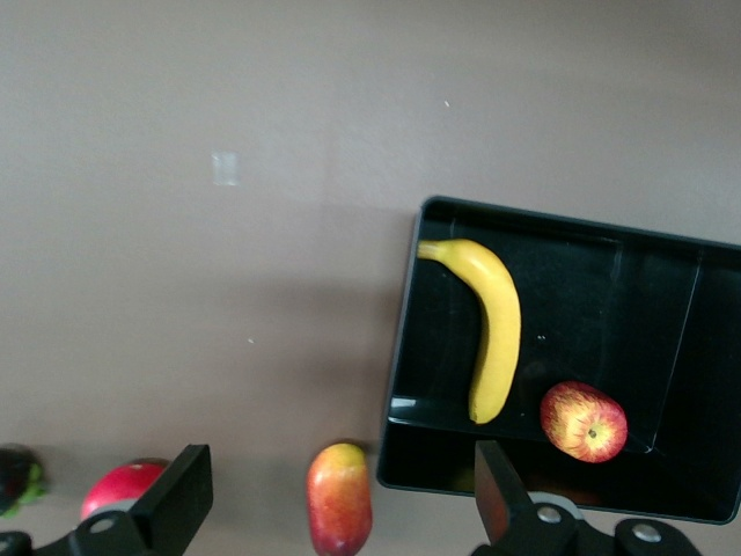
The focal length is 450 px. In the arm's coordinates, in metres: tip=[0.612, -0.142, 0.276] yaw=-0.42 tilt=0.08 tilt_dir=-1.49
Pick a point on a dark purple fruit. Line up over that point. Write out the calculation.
Dark purple fruit: at (17, 478)
Where the gripper would land: (352, 299)
Error right in the image ≈ -0.321 m
Error up in the image ≈ -0.159 m
Image right, in the arm's axes = (cos(yaw), sin(yaw)) = (cos(-0.42), sin(-0.42)) = (0.913, -0.408)
Image up, in the arm's axes = (-sin(yaw), cos(yaw)) = (0.408, 0.913)
Move = error right × image right + error up × image up = -0.321 × (0.913, -0.408) + (-0.159) × (0.408, 0.913) = (-0.358, -0.014) m
Goal = tip + move = (0.612, -0.142) + (-0.358, -0.014) = (0.254, -0.156) m
Length of the move = √((-0.358)² + (-0.014)²) = 0.358 m
Lined up before the move (within 0.02 m)? 0.358 ≥ 0.02, so no
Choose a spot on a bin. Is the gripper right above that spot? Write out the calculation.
Bin: at (625, 301)
Where the gripper would land: (352, 299)
Error right in the image ≈ 0.282 m
Error up in the image ≈ -0.010 m
Image right, in the arm's axes = (cos(yaw), sin(yaw)) = (cos(-0.42), sin(-0.42)) = (0.913, -0.408)
Image up, in the arm's axes = (-sin(yaw), cos(yaw)) = (0.408, 0.913)
Move = error right × image right + error up × image up = 0.282 × (0.913, -0.408) + (-0.010) × (0.408, 0.913) = (0.253, -0.124) m
Goal = tip + move = (0.612, -0.142) + (0.253, -0.124) = (0.865, -0.266) m
Length of the move = √(0.253² + (-0.124)²) = 0.282 m
Lined up (within 0.02 m)? 0.282 ≥ 0.02, so no
